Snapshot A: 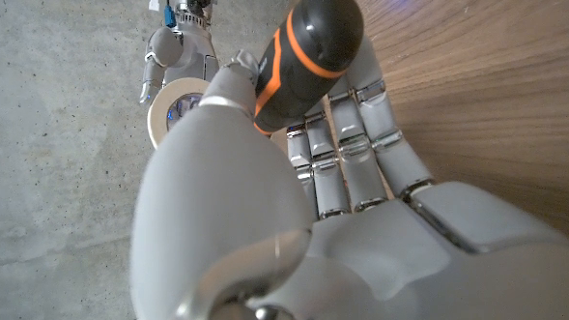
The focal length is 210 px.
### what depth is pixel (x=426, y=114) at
21.4 cm

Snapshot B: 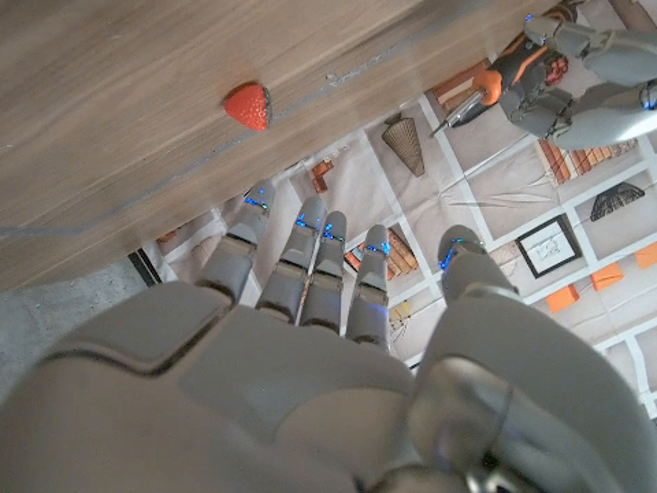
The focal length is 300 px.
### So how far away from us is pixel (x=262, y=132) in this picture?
45.0 cm

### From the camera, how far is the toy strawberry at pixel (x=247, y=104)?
31.7 cm

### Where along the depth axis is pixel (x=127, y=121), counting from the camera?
28.7 cm

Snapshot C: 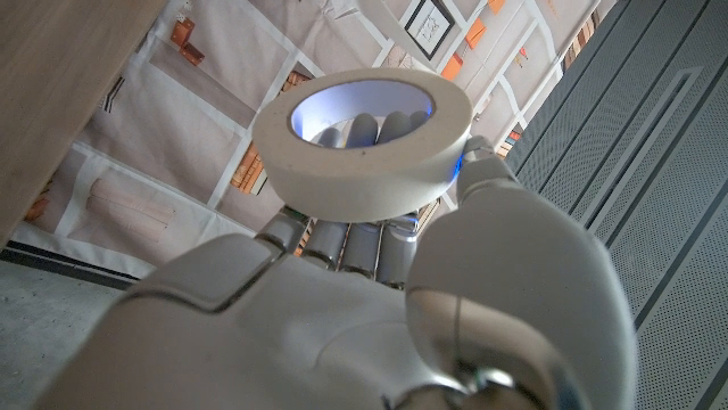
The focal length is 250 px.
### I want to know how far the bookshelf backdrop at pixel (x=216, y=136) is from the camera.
52.7 cm

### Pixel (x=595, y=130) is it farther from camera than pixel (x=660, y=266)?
yes

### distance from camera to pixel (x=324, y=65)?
55.9 cm

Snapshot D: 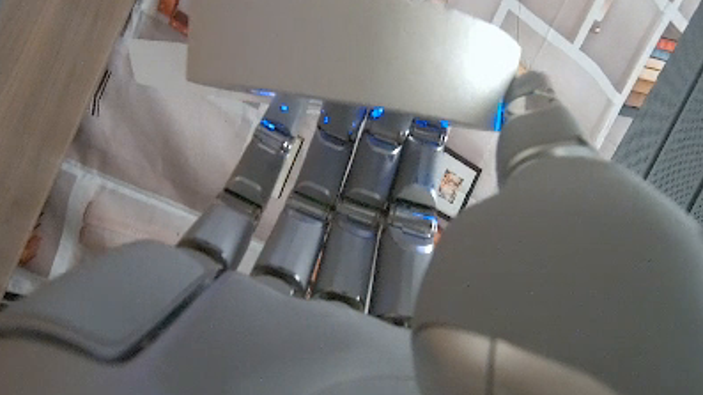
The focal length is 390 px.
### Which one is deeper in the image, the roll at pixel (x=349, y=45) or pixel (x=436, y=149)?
pixel (x=436, y=149)

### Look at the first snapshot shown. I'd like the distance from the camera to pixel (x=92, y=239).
74.9 cm

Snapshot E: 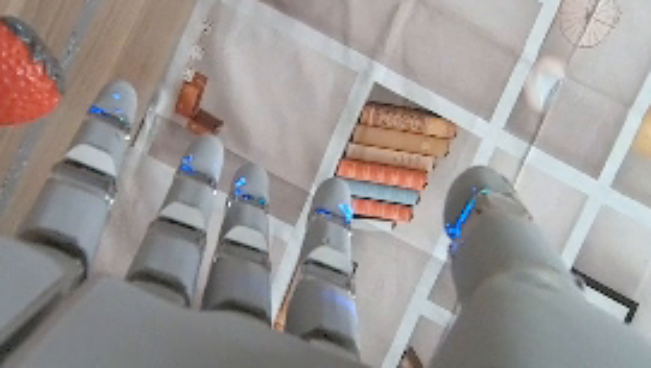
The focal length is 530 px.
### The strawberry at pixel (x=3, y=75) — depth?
20.2 cm

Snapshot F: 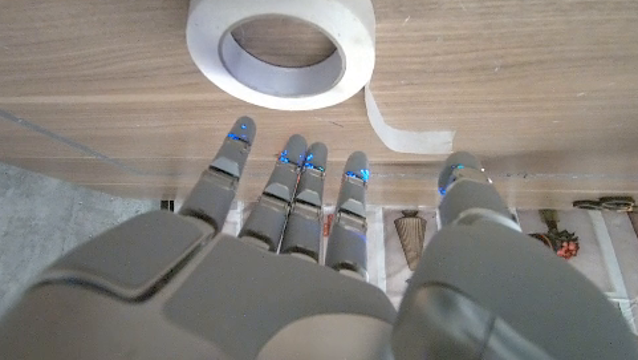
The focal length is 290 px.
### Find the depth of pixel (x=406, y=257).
71.1 cm

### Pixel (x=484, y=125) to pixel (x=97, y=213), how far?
83.7 cm

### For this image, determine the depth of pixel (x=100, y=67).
24.2 cm

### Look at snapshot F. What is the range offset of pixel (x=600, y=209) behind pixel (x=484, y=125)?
32.6 cm

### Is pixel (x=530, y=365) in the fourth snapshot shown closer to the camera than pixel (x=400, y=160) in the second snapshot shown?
yes

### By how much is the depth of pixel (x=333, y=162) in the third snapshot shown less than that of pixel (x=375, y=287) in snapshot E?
53.2 cm

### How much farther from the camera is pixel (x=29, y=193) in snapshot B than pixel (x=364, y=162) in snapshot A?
21.4 cm

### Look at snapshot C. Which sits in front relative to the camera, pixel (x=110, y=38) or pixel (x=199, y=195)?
pixel (x=110, y=38)

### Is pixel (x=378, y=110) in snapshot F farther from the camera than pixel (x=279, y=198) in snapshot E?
no

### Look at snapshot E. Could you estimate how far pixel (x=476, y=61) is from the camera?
61.5 cm

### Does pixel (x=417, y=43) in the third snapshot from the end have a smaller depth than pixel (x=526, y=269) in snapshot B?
yes

